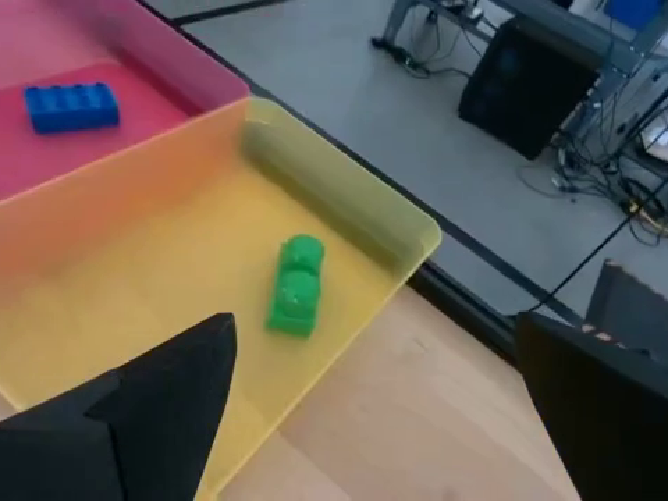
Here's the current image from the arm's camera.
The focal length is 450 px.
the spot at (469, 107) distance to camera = 88 in.
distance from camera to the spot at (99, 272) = 12 in.
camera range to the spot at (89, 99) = 14 in.
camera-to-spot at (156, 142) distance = 11 in.
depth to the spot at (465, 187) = 76 in.
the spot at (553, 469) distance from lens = 12 in.
